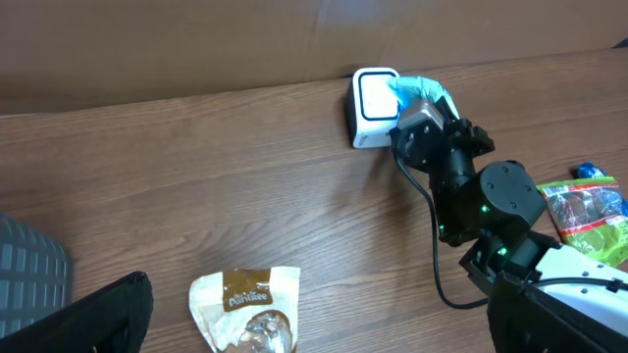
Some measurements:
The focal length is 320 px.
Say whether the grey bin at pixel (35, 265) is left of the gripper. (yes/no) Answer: yes
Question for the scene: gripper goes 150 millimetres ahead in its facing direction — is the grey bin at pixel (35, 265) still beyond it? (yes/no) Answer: yes
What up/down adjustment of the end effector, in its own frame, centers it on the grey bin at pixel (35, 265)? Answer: down: 176 millimetres
